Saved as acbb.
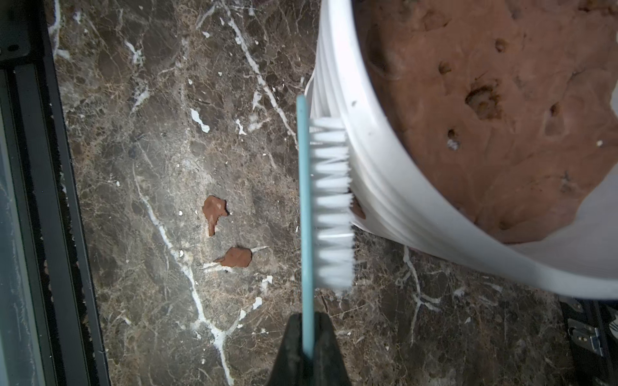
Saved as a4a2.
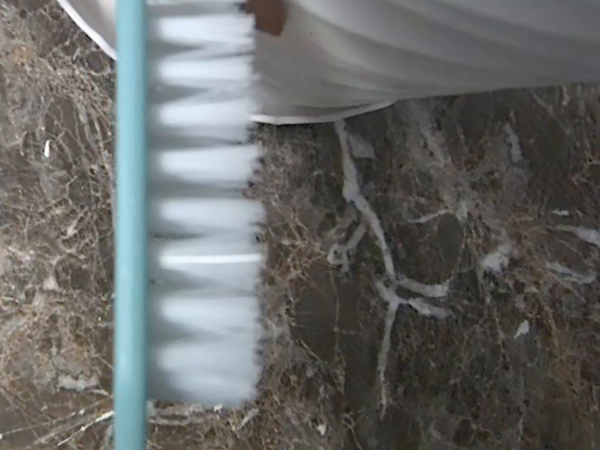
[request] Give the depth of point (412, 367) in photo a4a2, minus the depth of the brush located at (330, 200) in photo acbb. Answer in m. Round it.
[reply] 0.20 metres
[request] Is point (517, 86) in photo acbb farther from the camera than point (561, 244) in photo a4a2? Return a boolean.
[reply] False
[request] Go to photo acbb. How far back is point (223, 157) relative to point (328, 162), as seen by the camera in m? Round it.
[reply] 0.16 metres
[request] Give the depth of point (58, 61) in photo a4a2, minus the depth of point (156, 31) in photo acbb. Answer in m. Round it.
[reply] -0.04 metres
